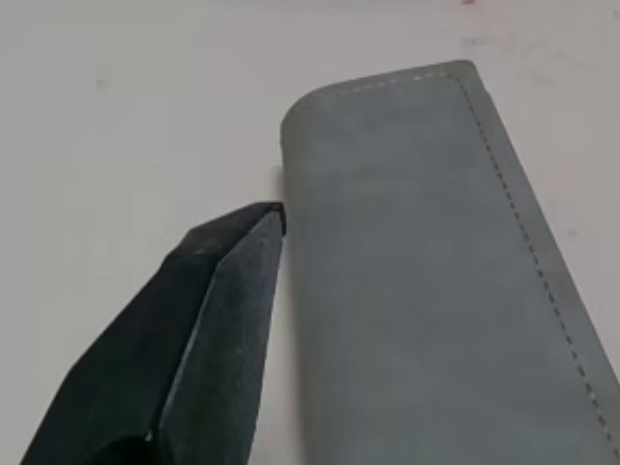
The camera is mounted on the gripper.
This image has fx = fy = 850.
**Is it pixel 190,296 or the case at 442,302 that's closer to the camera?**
Pixel 190,296 is closer to the camera.

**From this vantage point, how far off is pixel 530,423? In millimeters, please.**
About 145mm.

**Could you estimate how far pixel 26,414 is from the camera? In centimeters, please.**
I'd estimate 19.8cm.

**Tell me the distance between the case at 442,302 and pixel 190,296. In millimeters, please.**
~81mm

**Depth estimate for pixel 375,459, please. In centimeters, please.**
Around 14.7cm.

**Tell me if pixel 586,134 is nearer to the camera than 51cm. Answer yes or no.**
Yes

